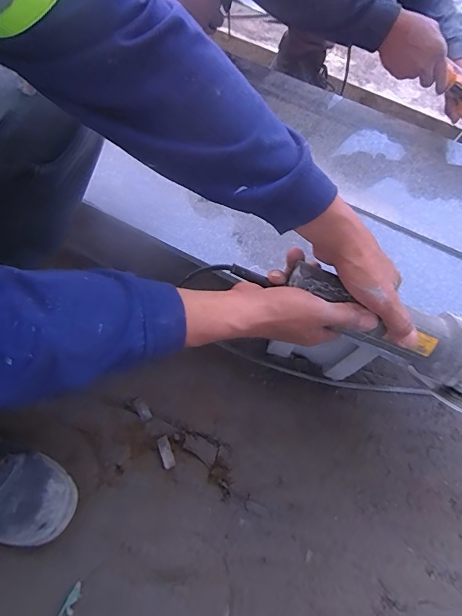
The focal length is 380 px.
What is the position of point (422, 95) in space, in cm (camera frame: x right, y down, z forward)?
(60.9, -67.7, 119.7)

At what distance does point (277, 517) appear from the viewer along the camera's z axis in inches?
23.66

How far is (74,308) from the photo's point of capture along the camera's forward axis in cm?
32.2

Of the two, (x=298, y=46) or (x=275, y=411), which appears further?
(x=298, y=46)

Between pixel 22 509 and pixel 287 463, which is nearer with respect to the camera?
pixel 22 509

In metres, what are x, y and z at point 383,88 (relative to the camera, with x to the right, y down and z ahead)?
(0.488, -0.707, 1.204)

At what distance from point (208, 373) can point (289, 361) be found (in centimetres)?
14.3

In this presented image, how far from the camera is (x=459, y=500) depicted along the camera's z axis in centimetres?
62.1

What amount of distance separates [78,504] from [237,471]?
237 millimetres

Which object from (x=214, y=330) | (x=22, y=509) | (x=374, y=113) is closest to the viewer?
(x=214, y=330)

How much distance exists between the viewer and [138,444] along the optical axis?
60.4cm

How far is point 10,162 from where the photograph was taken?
0.396m

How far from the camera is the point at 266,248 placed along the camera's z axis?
1.820 ft

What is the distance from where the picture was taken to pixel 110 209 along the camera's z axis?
549 mm

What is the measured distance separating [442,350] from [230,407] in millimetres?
335

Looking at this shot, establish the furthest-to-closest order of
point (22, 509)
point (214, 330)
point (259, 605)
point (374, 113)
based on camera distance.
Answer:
point (374, 113), point (259, 605), point (22, 509), point (214, 330)

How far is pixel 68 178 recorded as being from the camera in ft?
1.447

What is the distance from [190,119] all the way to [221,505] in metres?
0.544

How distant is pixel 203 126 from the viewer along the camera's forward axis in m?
0.300

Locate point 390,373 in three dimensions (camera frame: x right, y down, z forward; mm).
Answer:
(294, 119, 720)

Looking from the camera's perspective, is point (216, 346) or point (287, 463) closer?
point (287, 463)

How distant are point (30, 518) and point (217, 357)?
0.346m

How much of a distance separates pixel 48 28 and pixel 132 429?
53.1 cm
